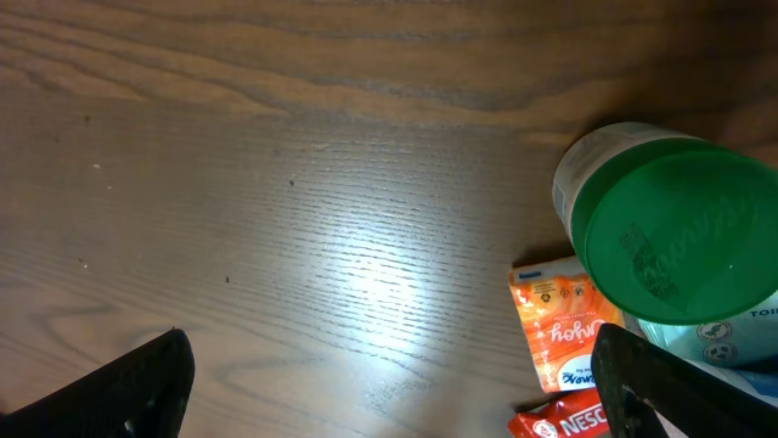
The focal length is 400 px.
* **Cam view up-or-down from the gripper's centerline for the green-lidded jar:** Up.
* **the green-lidded jar left/right of gripper:** Right.
* **the orange box seen at (563, 305) horizontal side vs hand:** Right.
